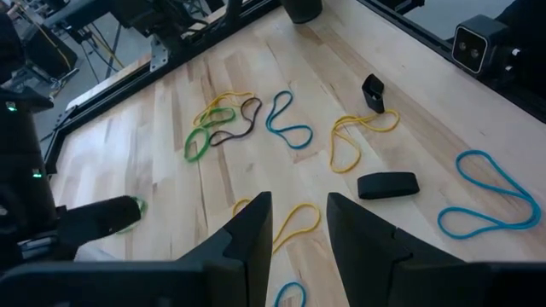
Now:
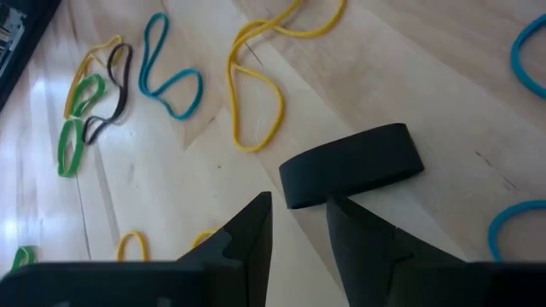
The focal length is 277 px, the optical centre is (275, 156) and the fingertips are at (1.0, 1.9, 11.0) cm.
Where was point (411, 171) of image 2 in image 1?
[414, 189]
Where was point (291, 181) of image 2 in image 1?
[361, 186]
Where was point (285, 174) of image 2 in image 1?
[359, 182]
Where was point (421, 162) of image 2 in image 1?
[418, 188]
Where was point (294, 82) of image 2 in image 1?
[366, 147]
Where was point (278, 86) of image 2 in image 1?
[358, 147]
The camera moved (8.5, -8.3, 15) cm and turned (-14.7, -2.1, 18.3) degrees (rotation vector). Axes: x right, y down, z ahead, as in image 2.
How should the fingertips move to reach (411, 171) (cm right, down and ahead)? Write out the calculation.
Same point in image 1: (414, 189)
Lens distortion: small
With the camera's turn undone = (414, 189) rotated by (14.7, 2.1, -18.3) degrees = (422, 69)
Parallax in y = 69 − 171 = -102 px
Pixels from centre = 69 − 156 = -87 px
Depth = (focal length × move down − pixels from centre × move ahead) / parallax = (277 × (-8.3) − (-87) × 15) / (-102) = (-2299.1 − (-1305)) / (-102) = -994.1 / (-102) = 9.7 cm
Right of the camera = (x − centre x) × depth / focal length = (411 − 275) × 9.7 / 277 = 4.8 cm
Down from the camera = (y − centre y) × depth / focal length = (171 − 156) × 9.7 / 277 = 0.5 cm
From the fingertips = (right, down, depth) − fingertips = (4.8, 0.5, 9.7) − (1.0, 1.9, 11.0) = (3.8, -1.4, -1.3) cm
Between the fingers? maybe
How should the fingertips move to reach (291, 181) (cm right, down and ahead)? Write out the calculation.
Same point in image 1: (361, 186)
Lens distortion: small
With the camera's turn undone = (361, 186) rotated by (14.7, 2.1, -18.3) degrees = (368, 84)
Parallax in y = 84 − 181 = -97 px
Pixels from centre = 84 − 156 = -72 px
Depth = (focal length × move down − pixels from centre × move ahead) / parallax = (277 × (-8.3) − (-72) × 15) / (-97) = (-2299.1 − (-1080)) / (-97) = -1219.1 / (-97) = 12.6 cm
Right of the camera = (x − centre x) × depth / focal length = (291 − 275) × 12.6 / 277 = 0.7 cm
Down from the camera = (y − centre y) × depth / focal length = (181 − 156) × 12.6 / 277 = 1.1 cm
From the fingertips = (right, down, depth) − fingertips = (0.7, 1.1, 12.6) − (1.0, 1.9, 11.0) = (-0.3, -0.8, 1.6) cm
Between the fingers? no
